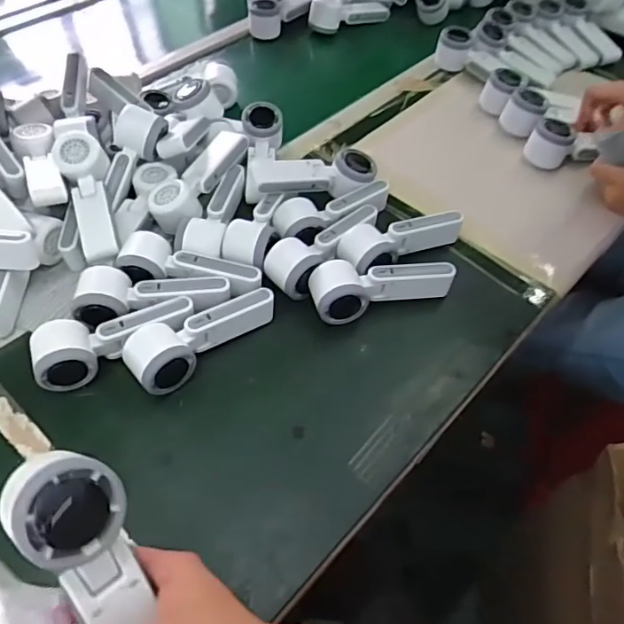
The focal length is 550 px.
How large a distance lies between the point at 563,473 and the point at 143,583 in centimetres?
79.1

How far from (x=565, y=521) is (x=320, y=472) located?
440 millimetres

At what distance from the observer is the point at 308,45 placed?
42.00 inches

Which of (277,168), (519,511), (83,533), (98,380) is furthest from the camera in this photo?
(519,511)

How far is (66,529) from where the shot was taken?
300 millimetres

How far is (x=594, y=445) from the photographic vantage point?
83.4 cm

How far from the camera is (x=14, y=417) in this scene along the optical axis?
0.551 meters

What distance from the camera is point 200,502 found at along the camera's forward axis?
1.628 ft

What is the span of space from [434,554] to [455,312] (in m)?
0.754

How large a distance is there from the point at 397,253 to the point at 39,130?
1.619 feet

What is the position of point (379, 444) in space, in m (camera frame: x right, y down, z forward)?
(0.068, 0.133, 0.552)

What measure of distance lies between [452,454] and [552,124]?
0.698 meters

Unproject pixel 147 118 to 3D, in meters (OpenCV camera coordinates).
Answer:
(-0.206, -0.243, 0.690)

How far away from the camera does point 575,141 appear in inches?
31.45

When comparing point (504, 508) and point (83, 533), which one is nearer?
point (83, 533)

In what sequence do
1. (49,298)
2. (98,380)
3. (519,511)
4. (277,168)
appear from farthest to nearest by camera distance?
(519,511)
(277,168)
(49,298)
(98,380)

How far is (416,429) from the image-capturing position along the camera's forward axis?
563 mm

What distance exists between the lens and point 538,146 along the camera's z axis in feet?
2.596

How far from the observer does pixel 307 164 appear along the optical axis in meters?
0.724

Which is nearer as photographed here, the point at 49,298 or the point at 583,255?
the point at 49,298

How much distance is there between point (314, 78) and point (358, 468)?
85.3 centimetres

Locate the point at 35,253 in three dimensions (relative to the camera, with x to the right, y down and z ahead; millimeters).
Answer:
(-311, -66, 620)

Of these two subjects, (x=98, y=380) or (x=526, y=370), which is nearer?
(x=98, y=380)
